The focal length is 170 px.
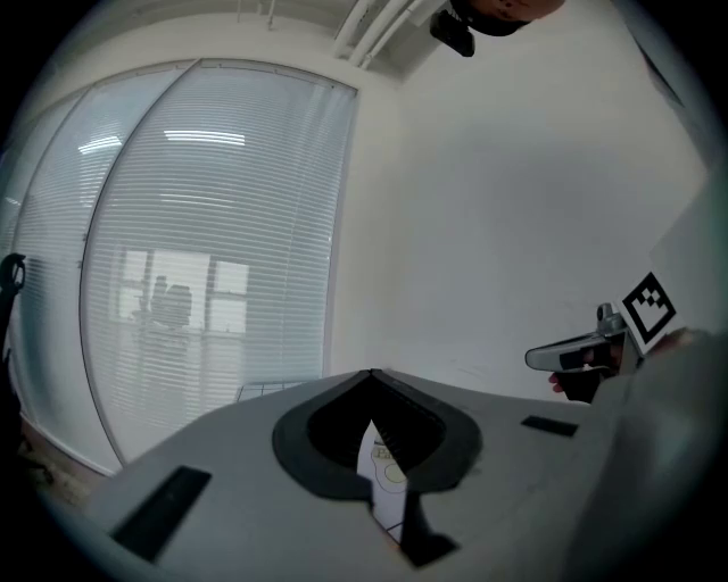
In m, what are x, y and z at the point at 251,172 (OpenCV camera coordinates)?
(-0.415, -0.430, 0.489)

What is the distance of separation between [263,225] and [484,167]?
0.74m

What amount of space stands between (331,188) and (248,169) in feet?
1.08

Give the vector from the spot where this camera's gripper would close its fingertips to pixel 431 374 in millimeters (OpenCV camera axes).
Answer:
(218, 238, 415)

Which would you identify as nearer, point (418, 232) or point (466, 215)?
point (466, 215)

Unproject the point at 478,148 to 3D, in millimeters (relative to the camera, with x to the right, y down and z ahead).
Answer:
(372, -464, 407)

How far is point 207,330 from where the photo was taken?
43.3 cm

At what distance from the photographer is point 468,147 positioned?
1.440 feet

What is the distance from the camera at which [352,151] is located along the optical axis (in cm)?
67.4

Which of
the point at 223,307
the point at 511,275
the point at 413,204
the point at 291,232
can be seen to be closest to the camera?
the point at 511,275

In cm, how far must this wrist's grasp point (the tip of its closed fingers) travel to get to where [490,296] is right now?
42.8

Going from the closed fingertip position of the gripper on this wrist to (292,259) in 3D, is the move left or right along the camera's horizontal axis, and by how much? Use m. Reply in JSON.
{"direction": "left", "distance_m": 0.261}

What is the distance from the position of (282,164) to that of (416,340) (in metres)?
0.84

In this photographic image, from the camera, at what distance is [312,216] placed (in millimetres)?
601

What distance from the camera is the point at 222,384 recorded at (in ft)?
1.44

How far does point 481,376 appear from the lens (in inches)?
14.88

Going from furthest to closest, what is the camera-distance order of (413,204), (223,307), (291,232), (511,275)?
(413,204) → (291,232) → (223,307) → (511,275)

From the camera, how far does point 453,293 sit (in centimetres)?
49.3

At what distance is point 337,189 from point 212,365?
2.651 feet

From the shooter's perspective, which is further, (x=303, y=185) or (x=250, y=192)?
(x=303, y=185)

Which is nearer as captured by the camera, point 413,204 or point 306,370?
point 306,370

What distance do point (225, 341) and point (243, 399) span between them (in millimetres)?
198

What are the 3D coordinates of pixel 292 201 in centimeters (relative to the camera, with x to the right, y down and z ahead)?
(-26.7, -32.3, 56.6)

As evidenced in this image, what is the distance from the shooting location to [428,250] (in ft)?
1.95

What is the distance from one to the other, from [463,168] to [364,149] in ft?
1.63

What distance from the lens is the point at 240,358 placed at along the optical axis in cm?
47.8

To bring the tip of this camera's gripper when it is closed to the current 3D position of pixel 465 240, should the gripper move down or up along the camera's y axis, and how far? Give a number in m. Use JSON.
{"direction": "up", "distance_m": 0.202}
